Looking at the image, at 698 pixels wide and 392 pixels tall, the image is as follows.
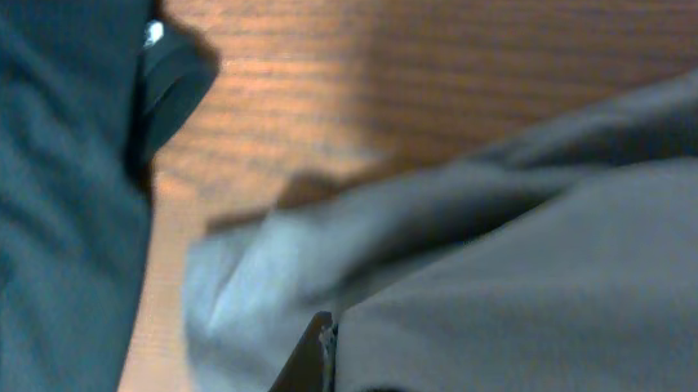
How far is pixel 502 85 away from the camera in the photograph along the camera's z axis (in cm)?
20.2

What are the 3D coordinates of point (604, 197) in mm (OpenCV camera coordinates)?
(114, 1, 188)

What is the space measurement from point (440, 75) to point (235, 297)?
156mm

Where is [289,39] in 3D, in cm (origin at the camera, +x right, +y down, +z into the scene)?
(-3.1, -8.1, 21.4)

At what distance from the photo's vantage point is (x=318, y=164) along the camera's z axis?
21.8 cm

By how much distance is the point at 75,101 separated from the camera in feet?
0.657

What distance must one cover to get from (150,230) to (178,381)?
88 millimetres

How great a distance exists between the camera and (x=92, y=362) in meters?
0.239

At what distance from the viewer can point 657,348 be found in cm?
17.8

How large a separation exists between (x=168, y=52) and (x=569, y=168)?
204 millimetres

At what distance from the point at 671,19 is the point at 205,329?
27.6 centimetres

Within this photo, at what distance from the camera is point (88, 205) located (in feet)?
0.719

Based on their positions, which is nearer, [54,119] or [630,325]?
[630,325]

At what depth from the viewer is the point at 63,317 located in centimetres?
23.4

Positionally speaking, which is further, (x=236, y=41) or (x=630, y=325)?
(x=236, y=41)

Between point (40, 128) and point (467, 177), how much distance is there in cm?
21.4

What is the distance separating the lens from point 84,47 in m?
0.200

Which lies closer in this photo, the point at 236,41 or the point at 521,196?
the point at 521,196

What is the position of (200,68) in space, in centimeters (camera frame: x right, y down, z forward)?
(-7.7, -6.6, 21.5)

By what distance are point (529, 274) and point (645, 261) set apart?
0.162 ft

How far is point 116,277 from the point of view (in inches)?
9.12
